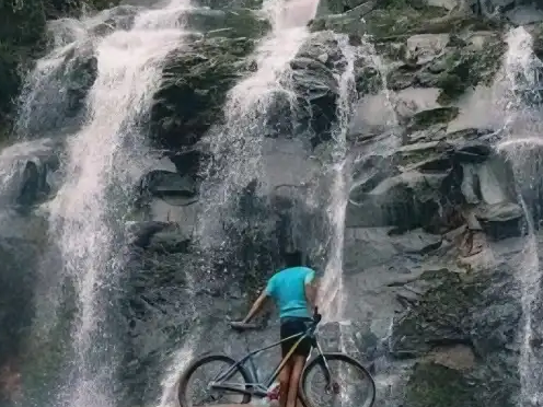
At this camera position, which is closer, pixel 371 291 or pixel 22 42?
pixel 371 291

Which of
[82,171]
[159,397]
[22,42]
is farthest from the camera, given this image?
[22,42]

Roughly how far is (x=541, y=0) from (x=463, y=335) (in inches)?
331

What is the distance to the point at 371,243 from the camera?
12.9 m

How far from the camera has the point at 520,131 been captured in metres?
13.8

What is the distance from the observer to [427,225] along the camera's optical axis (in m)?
12.9

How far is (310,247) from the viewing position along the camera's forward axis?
13271 mm

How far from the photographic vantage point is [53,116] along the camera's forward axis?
16465 mm

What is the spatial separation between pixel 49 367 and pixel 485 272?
5423mm

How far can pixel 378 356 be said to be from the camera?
38.2 feet

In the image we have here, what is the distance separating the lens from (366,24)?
57.0ft

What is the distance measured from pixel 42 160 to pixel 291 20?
22.8ft

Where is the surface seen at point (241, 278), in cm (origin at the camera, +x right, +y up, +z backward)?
(-38, -94, -1331)

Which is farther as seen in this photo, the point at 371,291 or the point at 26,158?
the point at 26,158

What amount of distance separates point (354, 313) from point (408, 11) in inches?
297

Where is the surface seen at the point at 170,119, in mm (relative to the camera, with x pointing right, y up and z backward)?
(-1482, 1224, -15330)

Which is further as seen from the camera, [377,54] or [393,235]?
[377,54]

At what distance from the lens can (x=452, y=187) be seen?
516 inches

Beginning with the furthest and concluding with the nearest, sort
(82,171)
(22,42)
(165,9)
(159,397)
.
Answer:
(165,9), (22,42), (82,171), (159,397)

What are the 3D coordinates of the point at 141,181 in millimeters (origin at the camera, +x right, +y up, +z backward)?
(-1815, 314, -14650)

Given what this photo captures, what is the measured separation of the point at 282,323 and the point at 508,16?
10.9m

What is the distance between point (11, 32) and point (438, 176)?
8.44 m

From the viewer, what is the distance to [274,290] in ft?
28.9
